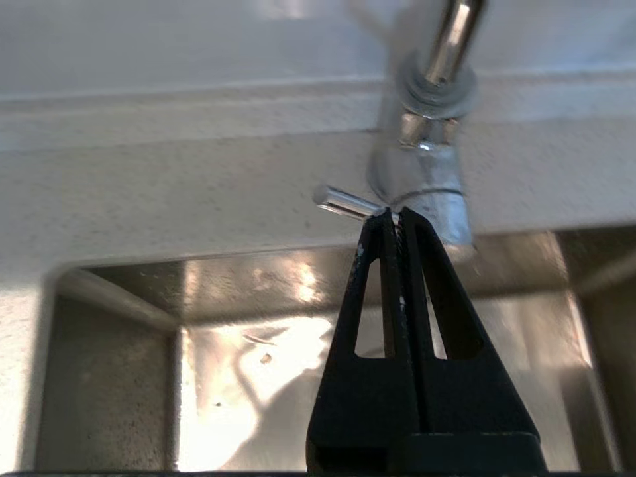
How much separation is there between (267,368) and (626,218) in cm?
38.8

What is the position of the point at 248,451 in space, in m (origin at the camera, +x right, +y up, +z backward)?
(-0.076, -0.234, -0.478)

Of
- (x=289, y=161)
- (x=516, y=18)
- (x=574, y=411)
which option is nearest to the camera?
(x=516, y=18)

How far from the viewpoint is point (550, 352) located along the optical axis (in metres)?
0.488

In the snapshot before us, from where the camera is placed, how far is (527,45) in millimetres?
249

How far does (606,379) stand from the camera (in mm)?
438

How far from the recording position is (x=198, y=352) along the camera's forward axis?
51.0 centimetres

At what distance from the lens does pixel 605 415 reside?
17.13 inches

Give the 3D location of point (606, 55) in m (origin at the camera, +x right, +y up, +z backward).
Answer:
(0.185, 0.117, -0.260)

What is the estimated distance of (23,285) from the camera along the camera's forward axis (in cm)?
30.1

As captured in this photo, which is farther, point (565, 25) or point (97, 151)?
point (97, 151)

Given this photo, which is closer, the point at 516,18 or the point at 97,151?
the point at 516,18

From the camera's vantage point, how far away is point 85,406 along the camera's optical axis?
0.343 meters

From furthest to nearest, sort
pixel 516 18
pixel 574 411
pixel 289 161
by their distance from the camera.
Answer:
pixel 574 411 → pixel 289 161 → pixel 516 18

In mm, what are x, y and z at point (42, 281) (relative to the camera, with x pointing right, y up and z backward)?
(-180, -28, -300)

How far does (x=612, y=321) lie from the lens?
0.423 meters

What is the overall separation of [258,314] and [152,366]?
0.119m

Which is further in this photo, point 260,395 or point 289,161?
point 260,395

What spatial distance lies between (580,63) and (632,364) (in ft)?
1.014

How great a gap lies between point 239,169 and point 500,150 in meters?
0.191

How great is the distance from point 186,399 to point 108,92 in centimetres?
34.5

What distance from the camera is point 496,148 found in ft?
1.003

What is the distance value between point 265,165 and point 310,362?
27.0 centimetres
